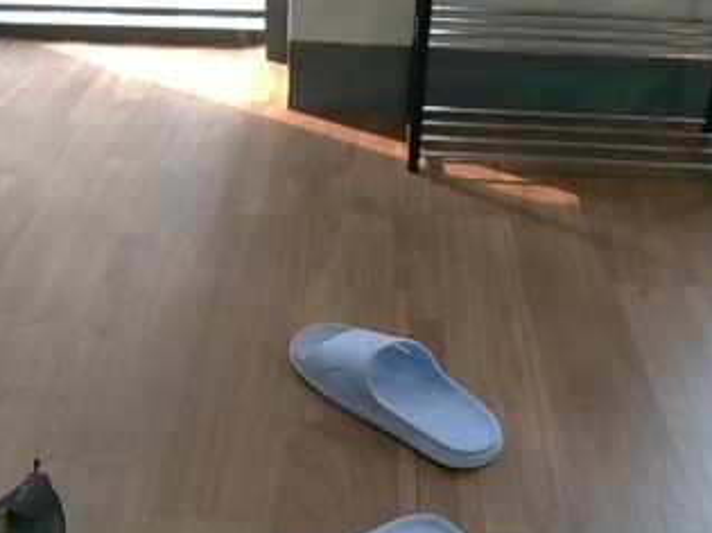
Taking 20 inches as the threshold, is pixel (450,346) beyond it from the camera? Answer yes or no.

Yes.

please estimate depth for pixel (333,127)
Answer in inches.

59.8 inches.

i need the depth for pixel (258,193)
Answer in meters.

1.289 meters.

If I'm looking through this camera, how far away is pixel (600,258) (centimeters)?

114.9 centimeters.

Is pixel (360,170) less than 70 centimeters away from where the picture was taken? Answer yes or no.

No.

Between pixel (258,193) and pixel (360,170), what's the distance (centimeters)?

17.1 centimeters.

